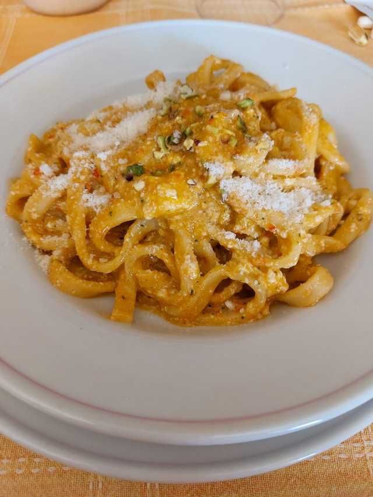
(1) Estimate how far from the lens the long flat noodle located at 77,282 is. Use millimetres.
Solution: About 380 millimetres
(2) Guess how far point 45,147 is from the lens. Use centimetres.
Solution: About 43.4 centimetres
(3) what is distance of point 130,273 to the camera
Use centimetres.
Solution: About 38.6 centimetres
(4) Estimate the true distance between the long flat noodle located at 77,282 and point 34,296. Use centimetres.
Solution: About 2.5 centimetres
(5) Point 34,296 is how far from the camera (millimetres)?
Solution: About 366 millimetres
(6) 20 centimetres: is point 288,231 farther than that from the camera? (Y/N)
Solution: Y
